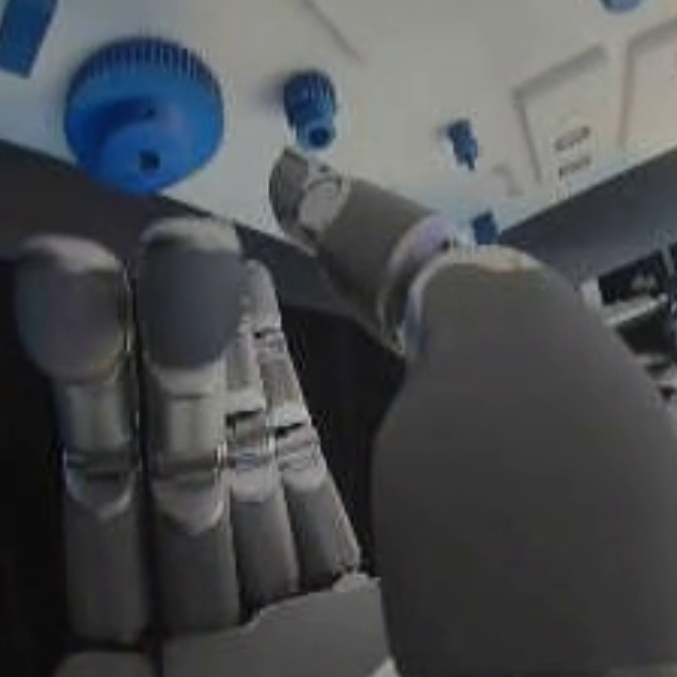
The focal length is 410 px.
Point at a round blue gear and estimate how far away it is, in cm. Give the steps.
Position in the image: (140, 107)
Endpoints: (143, 37), (143, 191)
Size in the image = 191 − 37 = 154 px
Real size ≈ 4.7 cm
Depth = focal length × real size / size in the image = 410 × 4.7 / 154 = 12.5 cm
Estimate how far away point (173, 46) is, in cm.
11.5
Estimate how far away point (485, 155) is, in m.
0.234
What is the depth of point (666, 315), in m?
1.340
